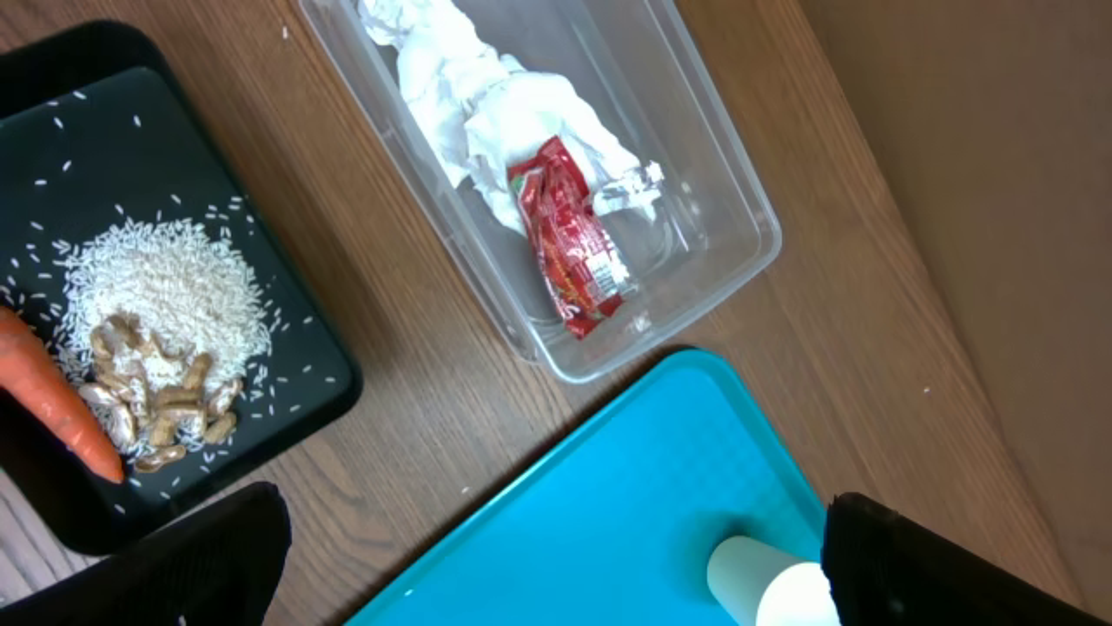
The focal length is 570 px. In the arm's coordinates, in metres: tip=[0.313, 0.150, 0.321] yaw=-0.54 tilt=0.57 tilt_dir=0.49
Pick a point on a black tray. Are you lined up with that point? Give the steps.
Black tray: pixel (132, 145)
Spot straight below the gripper: (413, 371)
Error right in the image ≈ -0.177 m
Error up in the image ≈ 0.144 m
Image right, in the arm's axes = (cos(yaw), sin(yaw)) = (cos(-0.54), sin(-0.54)) = (0.858, -0.514)
Image up, in the arm's axes = (-sin(yaw), cos(yaw)) = (0.514, 0.858)
Move = error right × image right + error up × image up = -0.177 × (0.858, -0.514) + 0.144 × (0.514, 0.858) = (-0.078, 0.215) m
Goal = tip + move = (0.313, 0.150) + (-0.078, 0.215) = (0.235, 0.365) m
Distance to move = √((-0.078)² + 0.215²) = 0.229 m
Lined up (within 0.02 m)? 0.229 ≥ 0.02, so no
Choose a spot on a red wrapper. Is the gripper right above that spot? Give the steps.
Red wrapper: pixel (584, 270)
Spot straight below the gripper: (413, 371)
Error right in the image ≈ 0.112 m
Error up in the image ≈ 0.073 m
Image right, in the arm's axes = (cos(yaw), sin(yaw)) = (cos(-0.54), sin(-0.54)) = (0.858, -0.514)
Image up, in the arm's axes = (-sin(yaw), cos(yaw)) = (0.514, 0.858)
Move = error right × image right + error up × image up = 0.112 × (0.858, -0.514) + 0.073 × (0.514, 0.858) = (0.134, 0.005) m
Goal = tip + move = (0.313, 0.150) + (0.134, 0.005) = (0.447, 0.155) m
Distance to move = √(0.134² + 0.005²) = 0.134 m
Lined up (within 0.02 m)? 0.134 ≥ 0.02, so no
